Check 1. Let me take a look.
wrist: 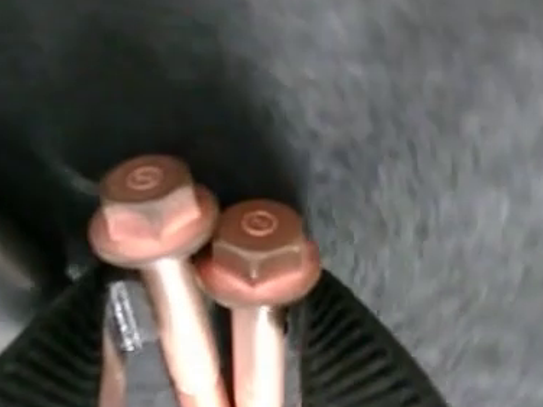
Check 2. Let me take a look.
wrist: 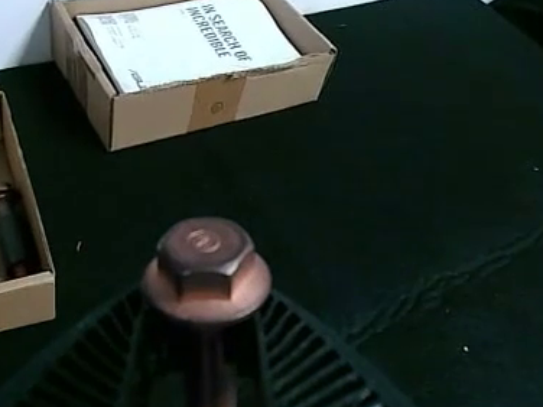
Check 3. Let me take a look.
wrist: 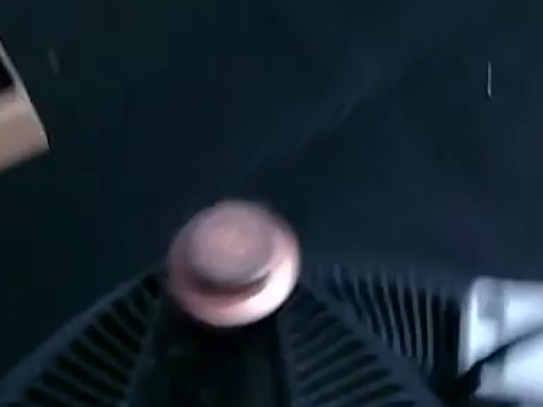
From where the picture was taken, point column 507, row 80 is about 36.1 centimeters away.
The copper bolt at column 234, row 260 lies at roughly 11.0 centimeters from the camera.
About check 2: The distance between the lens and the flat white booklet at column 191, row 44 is 49.0 centimeters.
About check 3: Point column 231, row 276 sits 10.9 centimeters from the camera.
